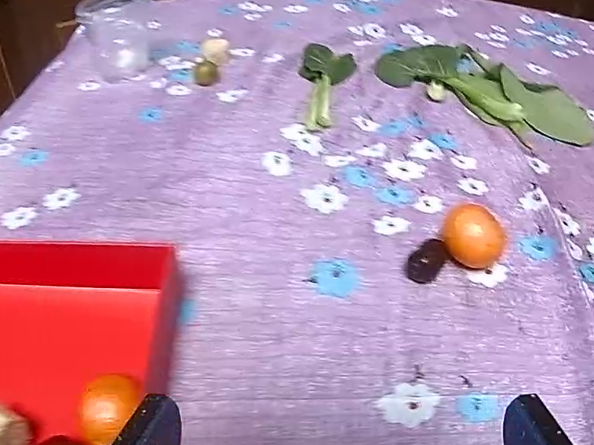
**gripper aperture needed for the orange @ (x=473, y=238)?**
Around 3.7 cm

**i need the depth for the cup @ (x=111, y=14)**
Around 36.9 cm

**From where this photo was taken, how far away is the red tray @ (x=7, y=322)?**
Around 21.6 cm

